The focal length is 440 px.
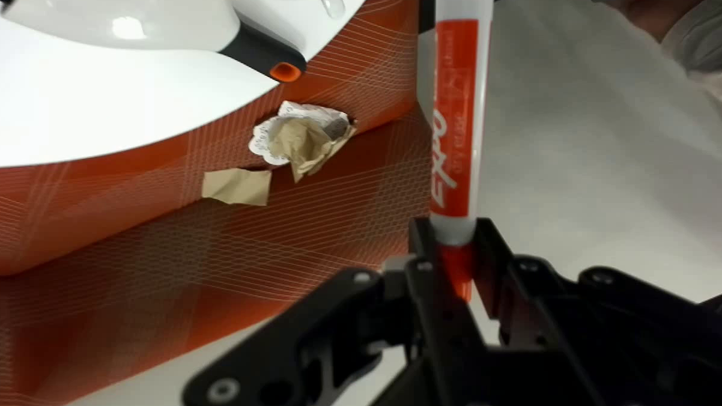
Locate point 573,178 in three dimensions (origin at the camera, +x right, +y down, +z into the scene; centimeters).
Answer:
(60.9, -7.1, 125.3)

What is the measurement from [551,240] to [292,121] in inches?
30.18

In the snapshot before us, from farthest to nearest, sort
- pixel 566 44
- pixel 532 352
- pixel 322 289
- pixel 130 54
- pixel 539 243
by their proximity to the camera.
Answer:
pixel 566 44 > pixel 539 243 > pixel 130 54 > pixel 322 289 > pixel 532 352

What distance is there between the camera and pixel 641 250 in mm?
1159

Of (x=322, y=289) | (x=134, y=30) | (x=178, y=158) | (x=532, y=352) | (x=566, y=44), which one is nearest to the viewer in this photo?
(x=532, y=352)

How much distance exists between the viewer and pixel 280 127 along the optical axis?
105.4cm

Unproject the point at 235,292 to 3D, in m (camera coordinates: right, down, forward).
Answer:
(-0.322, 0.231, 1.142)

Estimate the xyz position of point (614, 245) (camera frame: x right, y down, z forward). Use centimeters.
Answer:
(68.3, 11.4, 117.5)

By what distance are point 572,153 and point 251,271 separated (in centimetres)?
96.7

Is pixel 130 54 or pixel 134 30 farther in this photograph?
pixel 130 54

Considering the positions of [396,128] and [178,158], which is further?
[396,128]

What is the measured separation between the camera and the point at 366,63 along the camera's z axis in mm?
1022

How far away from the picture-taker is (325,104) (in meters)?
1.083

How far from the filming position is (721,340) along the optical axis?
0.094 m

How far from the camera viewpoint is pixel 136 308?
1141 millimetres

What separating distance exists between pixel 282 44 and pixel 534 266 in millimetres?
369

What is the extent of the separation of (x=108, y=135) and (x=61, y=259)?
936 mm

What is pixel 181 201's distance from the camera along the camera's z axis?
3.873 feet

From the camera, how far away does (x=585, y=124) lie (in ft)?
4.265

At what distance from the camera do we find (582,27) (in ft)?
4.637

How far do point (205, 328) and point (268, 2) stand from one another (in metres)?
0.956

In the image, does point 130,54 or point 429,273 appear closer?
point 429,273

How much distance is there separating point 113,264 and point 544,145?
1.250 metres
